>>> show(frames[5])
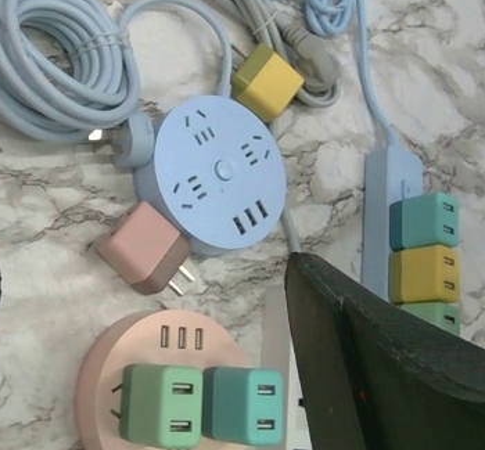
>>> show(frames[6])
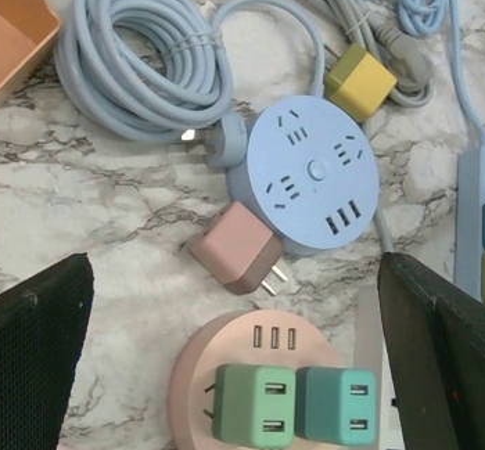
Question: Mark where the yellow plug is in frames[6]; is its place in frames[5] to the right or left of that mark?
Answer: left

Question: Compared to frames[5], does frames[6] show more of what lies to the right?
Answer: no

